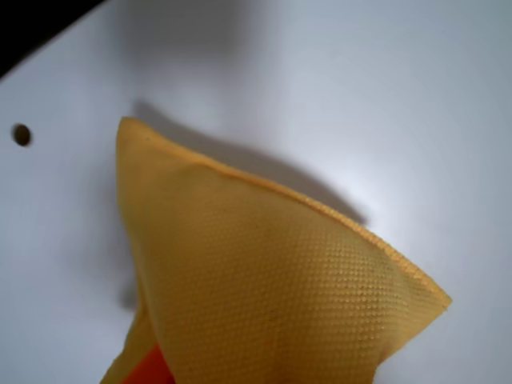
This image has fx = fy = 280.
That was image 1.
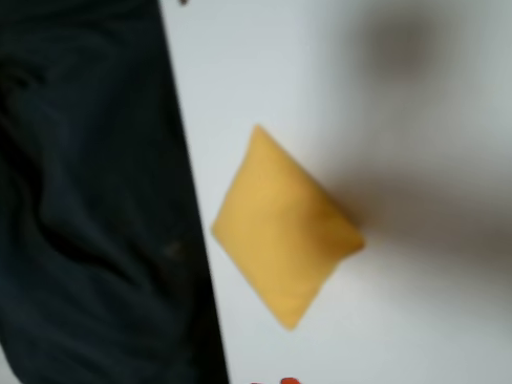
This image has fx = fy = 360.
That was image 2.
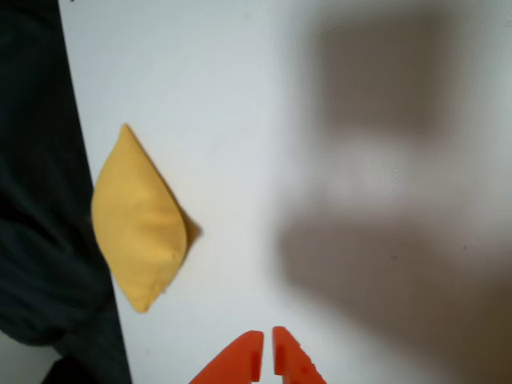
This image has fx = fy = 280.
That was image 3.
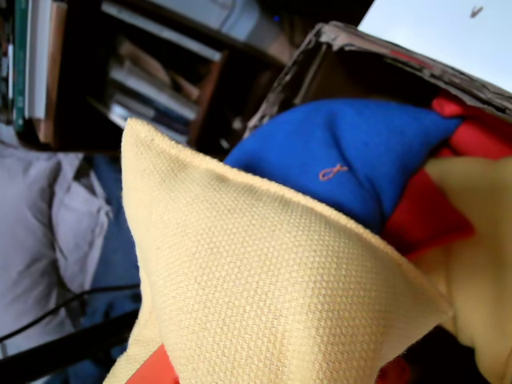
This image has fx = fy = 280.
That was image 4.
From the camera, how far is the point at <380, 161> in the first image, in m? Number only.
0.118
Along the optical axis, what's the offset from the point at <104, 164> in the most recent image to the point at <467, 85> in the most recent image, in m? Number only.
-0.592
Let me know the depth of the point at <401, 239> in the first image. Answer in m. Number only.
0.126
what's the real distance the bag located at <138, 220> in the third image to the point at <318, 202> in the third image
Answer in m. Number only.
0.107
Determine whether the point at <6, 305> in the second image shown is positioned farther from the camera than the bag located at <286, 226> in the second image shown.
Yes
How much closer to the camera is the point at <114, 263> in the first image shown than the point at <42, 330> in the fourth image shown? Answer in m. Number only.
0.711
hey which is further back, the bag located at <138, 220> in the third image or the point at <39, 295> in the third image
point at <39, 295> in the third image
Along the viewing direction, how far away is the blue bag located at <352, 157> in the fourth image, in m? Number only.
0.096
